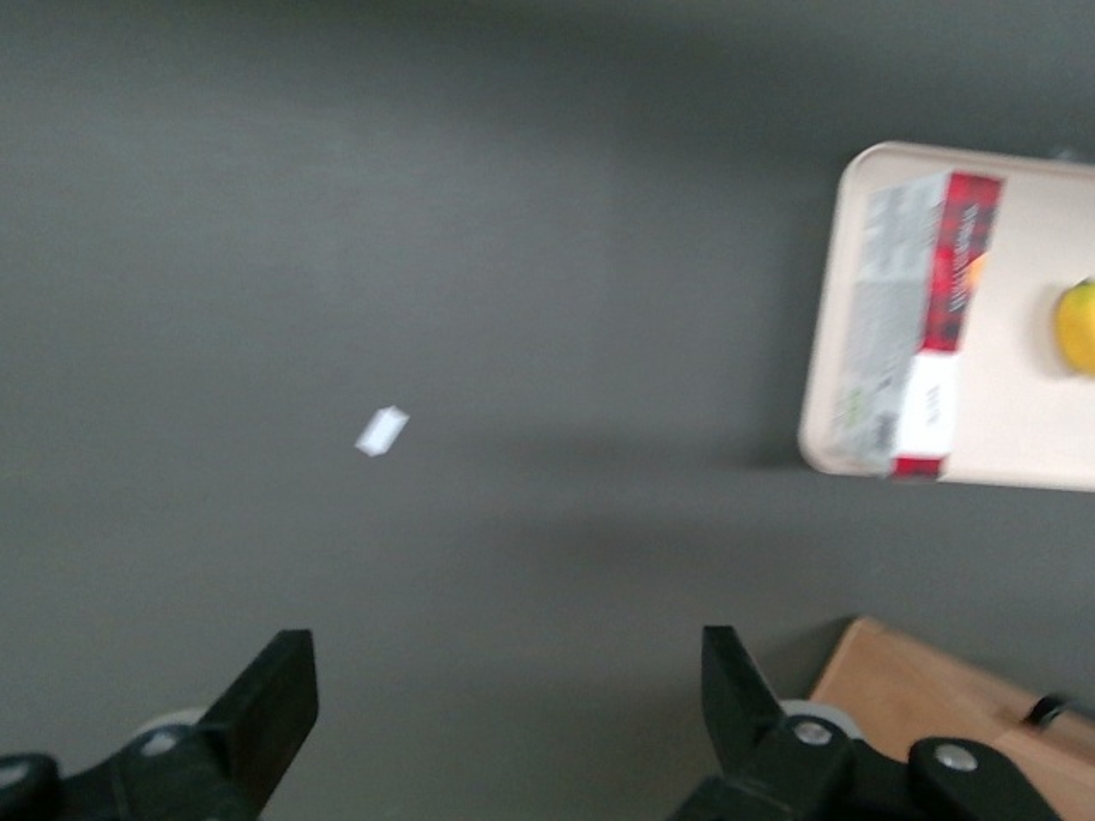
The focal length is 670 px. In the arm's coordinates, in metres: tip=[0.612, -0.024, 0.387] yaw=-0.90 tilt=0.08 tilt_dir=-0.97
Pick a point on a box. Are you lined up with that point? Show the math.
Box: pixel (916, 325)
Going straight down, the gripper lands at: (497, 404)
Gap right in the image ≈ 0.296 m
Gap up in the image ≈ 0.061 m
Image right, in the arm's axes = (cos(yaw), sin(yaw)) = (cos(-0.90), sin(-0.90)) = (0.622, -0.783)
Image up, in the arm's axes = (-sin(yaw), cos(yaw)) = (0.783, 0.622)
Move = gap right · image right + gap up · image up = 0.296 · (0.622, -0.783) + 0.061 · (0.783, 0.622) = (0.232, -0.194) m
New position = tip + move = (0.612, -0.024) + (0.232, -0.194) = (0.844, -0.218) m
Distance to move = √(0.232² + (-0.194)²) = 0.302 m
Lined up (within 0.02 m)? 0.302 ≥ 0.02, so no
